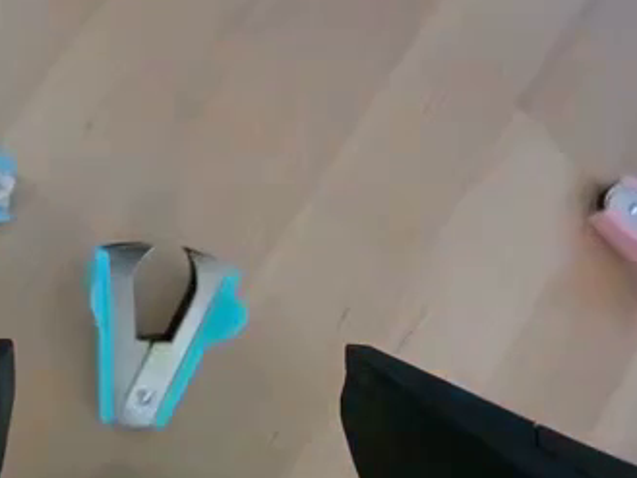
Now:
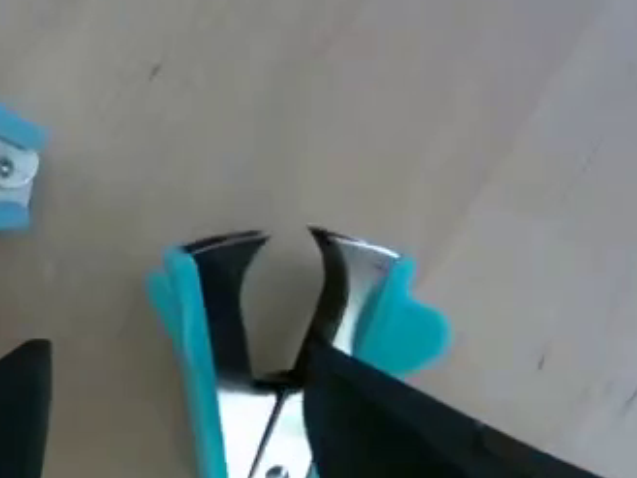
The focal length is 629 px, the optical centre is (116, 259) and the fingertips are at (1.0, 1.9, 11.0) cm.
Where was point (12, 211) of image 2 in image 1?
out of view
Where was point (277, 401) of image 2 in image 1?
[149, 349]
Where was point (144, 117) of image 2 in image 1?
[84, 154]
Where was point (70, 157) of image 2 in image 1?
[37, 179]
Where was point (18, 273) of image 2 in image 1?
[2, 251]
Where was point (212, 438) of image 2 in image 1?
[105, 370]
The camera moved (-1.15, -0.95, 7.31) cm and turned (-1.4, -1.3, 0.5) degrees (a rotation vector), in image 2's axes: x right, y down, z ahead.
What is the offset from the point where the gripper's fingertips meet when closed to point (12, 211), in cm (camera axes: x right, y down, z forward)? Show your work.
Same point in image 1: out of view, so can't triangulate
Depth ≈ 10.2 cm
Right of the camera = (x − centre x) × depth / focal length = (12 − 116) × 10.2 / 629 = -1.7 cm
Down from the camera = (y − centre y) × depth / focal length = (211 − 259) × 10.2 / 629 = -0.8 cm
Offset = (right, down, depth) − fingertips = (-1.7, -0.8, 10.2) − (1.0, 1.9, 11.0) = (-2.7, -2.7, -0.8) cm
Between the fingers? no
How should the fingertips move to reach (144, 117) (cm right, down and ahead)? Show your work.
Same point in image 1: (84, 154)
Lens distortion: small
Without the rotation = (84, 154) rotated by (1.4, 1.3, -0.5) degrees = (97, 138)
Shift in x = 97 − 144 = -47 px
Pixels from centre = 97 − 116 = -19 px
Depth = (focal length × move right − pixels from centre × move ahead) / shift = (629 × (-1.15) − (-19) × 7.31) / (-47) = (-723.35 − (-138.89)) / (-47) = -584.46 / (-47) = 12.4 cm
Right of the camera = (x − centre x) × depth / focal length = (144 − 116) × 12.4 / 629 = 0.6 cm
Down from the camera = (y − centre y) × depth / focal length = (117 − 259) × 12.4 / 629 = -2.8 cm
Offset = (right, down, depth) − fingertips = (0.6, -2.8, 12.4) − (1.0, 1.9, 11.0) = (-0.4, -4.7, 1.4) cm
Between the fingers? no
